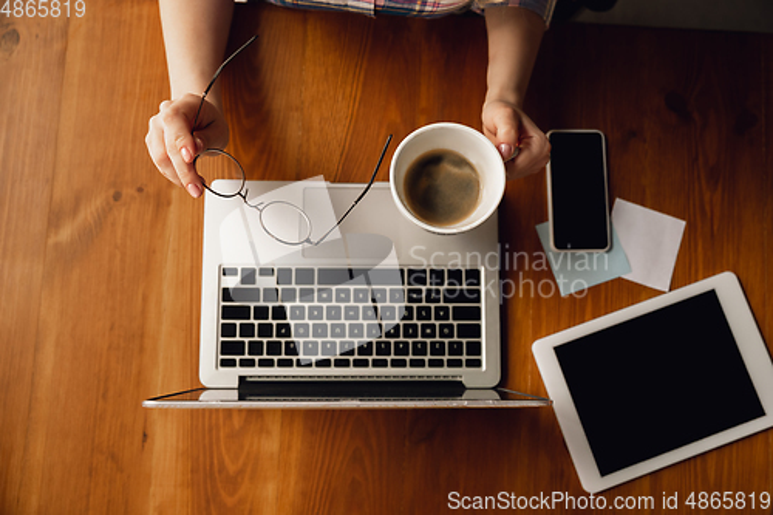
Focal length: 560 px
Determine the length of the white paper seen at (648, 243). A rough figure will do.
Answer: Around 10 cm, longest side.
Determine the length of the smartphone seen at (578, 192). A rough figure will do.
Answer: Around 13 cm, longest side.
Determine the length of the laptop keyboard seen at (351, 319). A rough figure will do.
Answer: Around 26 cm, longest side.
the smartphone seen at (578, 192) how wide
A rough figure will do.
Answer: About 6 cm.
Width across the white paper seen at (648, 243), please. A rough figure will do.
Answer: Approximately 7 cm.
What's the actual width across the laptop seen at (345, 305)? A rough figure will do.
Answer: Maybe 30 cm.
I'd like to know which is nearer the camera: the smartphone seen at (578, 192) or the white coffee cup seen at (469, 152).
Answer: The nearer one is the white coffee cup.
